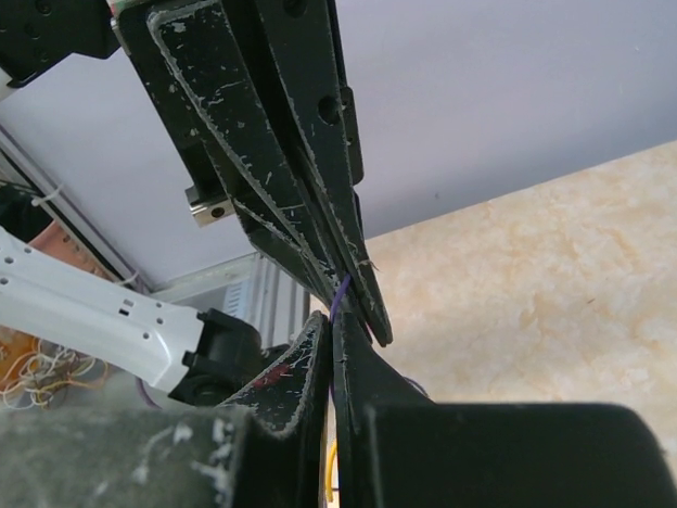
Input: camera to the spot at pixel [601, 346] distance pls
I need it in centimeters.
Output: 43.1 cm
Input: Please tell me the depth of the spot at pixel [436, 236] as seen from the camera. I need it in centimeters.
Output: 63.0 cm
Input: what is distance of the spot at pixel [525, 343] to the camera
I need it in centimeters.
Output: 46.6 cm
